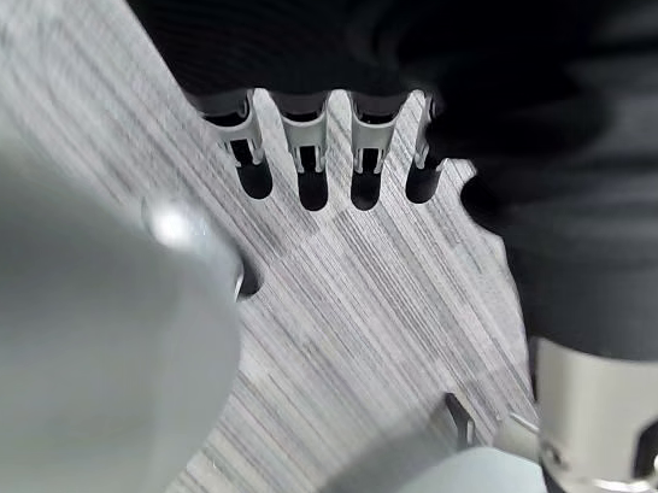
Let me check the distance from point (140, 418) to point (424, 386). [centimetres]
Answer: Approximately 59.9 cm.
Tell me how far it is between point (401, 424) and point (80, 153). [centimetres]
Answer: Approximately 67.0 cm.
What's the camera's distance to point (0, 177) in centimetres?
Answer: Approximately 12.6 cm.
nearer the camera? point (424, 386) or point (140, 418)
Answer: Point (140, 418).
